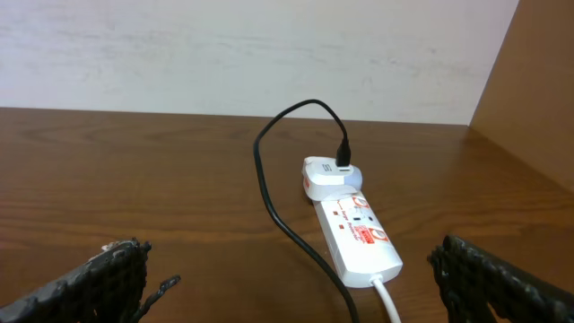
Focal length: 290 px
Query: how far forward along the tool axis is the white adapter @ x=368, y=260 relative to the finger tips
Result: ~146mm
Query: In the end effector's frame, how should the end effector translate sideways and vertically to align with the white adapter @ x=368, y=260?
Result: right by 81mm and down by 136mm
